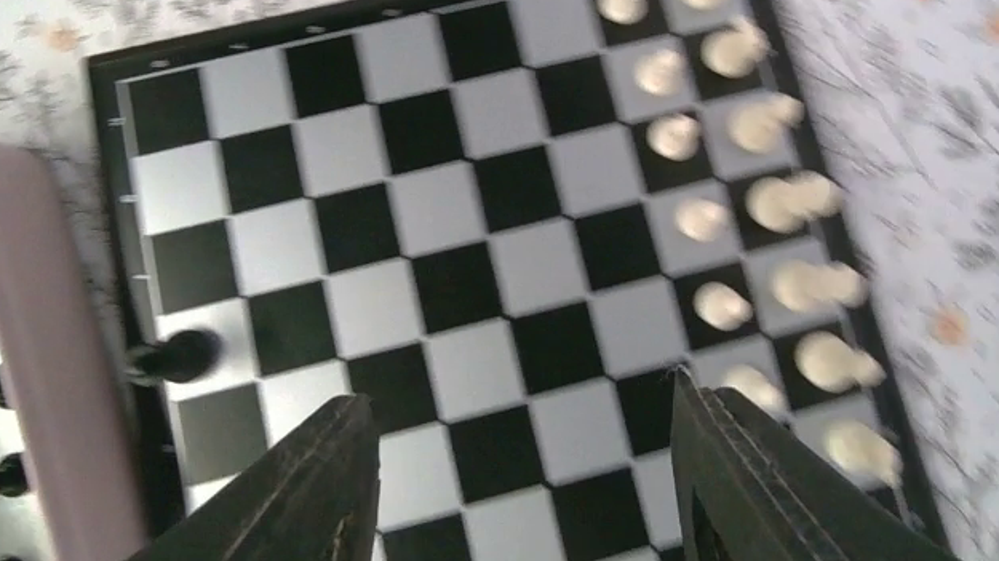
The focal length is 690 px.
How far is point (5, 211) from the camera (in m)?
0.242
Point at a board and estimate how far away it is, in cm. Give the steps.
Pixel: (397, 195)
Edges: (217, 363), (844, 230)
Size in pixels = sqrt((844 - 217)^2 + (363 - 230)^2) = 641 px
Actual size ≈ 24.9 cm
Distance from the camera = focal length * actual size / size in pixels = 690 * 24.9 / 641 = 26.8 cm
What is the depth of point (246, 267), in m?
0.262
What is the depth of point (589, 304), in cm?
26.5
